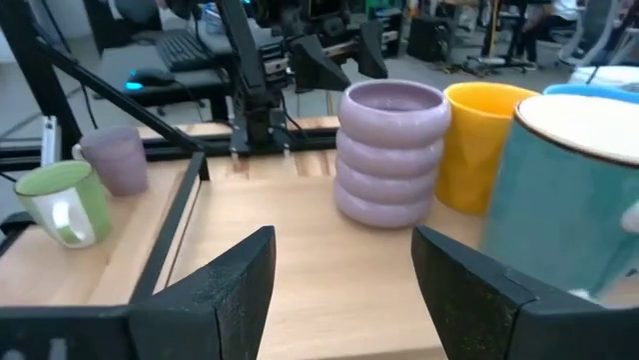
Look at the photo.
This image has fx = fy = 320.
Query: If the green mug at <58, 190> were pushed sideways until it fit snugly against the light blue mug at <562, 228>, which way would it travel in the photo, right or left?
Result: right
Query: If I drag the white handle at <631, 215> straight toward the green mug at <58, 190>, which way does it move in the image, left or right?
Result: left
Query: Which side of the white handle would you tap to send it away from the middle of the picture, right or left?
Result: left
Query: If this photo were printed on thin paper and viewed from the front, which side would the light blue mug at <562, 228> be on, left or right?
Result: right
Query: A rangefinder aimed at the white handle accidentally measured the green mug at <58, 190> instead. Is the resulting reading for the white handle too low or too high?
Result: too high
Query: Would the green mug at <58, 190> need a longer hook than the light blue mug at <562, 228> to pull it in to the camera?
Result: yes
